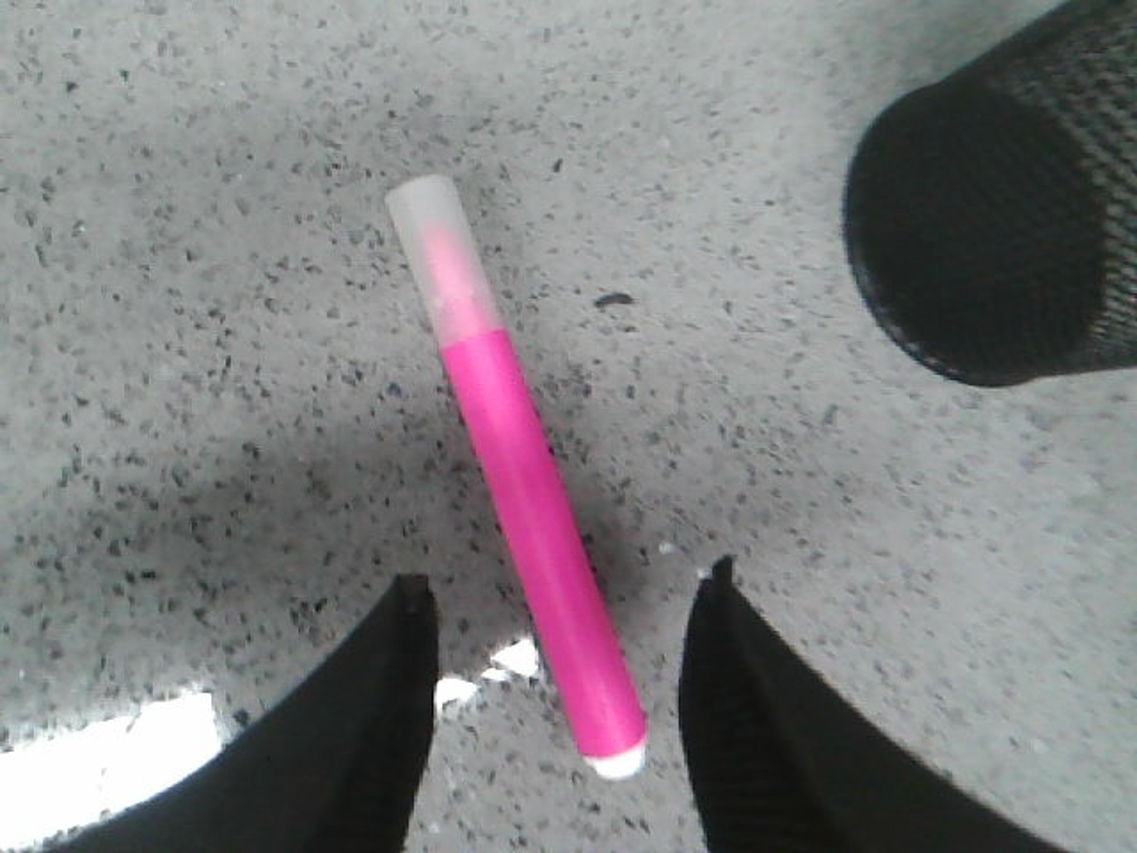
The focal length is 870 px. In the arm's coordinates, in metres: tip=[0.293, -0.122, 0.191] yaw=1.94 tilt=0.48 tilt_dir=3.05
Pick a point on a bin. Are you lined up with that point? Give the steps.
Bin: pixel (1004, 214)
Going straight down, the gripper lands at: (476, 560)
Error right in the picture ≈ 0.100 m
Error up in the picture ≈ 0.077 m
Picture right, in the arm's axes = (cos(yaw), sin(yaw)) = (cos(1.94), sin(1.94)) = (-0.361, 0.933)
Picture up, in the arm's axes = (-sin(yaw), cos(yaw)) = (-0.933, -0.361)
Move = error right × picture right + error up × picture up = 0.100 × (-0.361, 0.933) + 0.077 × (-0.933, -0.361) = (-0.108, 0.066) m
Target = tip + move = (0.293, -0.122) + (-0.108, 0.066) = (0.185, -0.056) m
Length of the move = √((-0.108)² + 0.066²) = 0.127 m
Lined up (within 0.02 m)? 0.127 ≥ 0.02, so no
